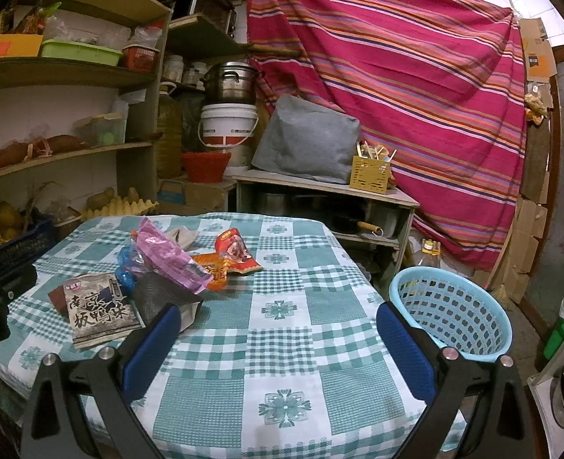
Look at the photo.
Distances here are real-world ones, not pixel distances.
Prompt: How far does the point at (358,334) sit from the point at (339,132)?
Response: 32.7 inches

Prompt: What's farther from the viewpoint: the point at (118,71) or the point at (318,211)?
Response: the point at (318,211)

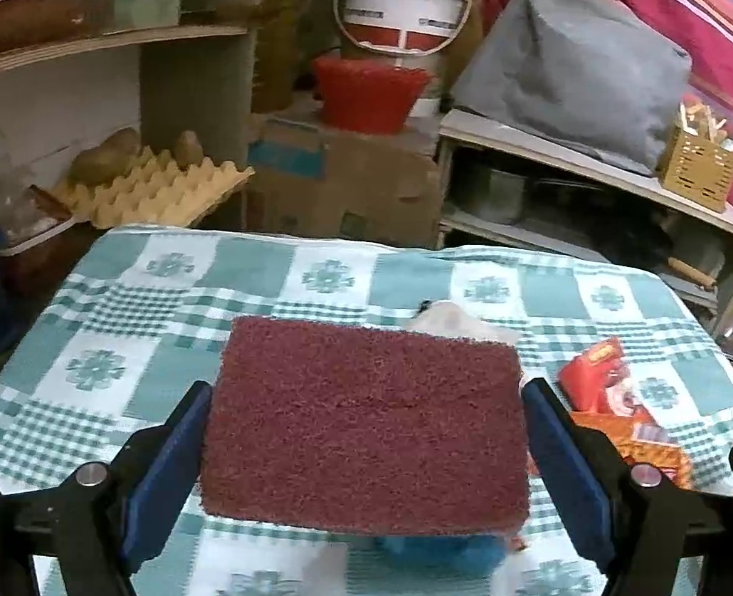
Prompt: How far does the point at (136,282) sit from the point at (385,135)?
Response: 21.5 inches

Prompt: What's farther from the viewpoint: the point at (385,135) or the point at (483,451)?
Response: the point at (385,135)

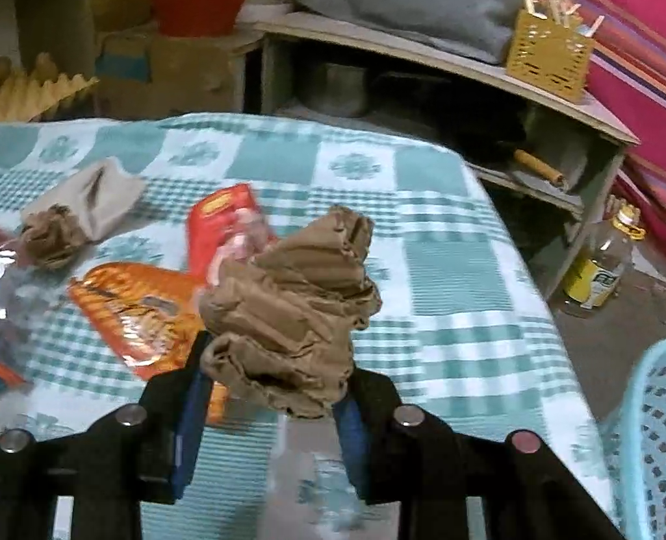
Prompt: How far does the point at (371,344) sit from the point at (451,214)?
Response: 6.6 inches

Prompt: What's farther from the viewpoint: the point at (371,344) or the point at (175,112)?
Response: the point at (175,112)

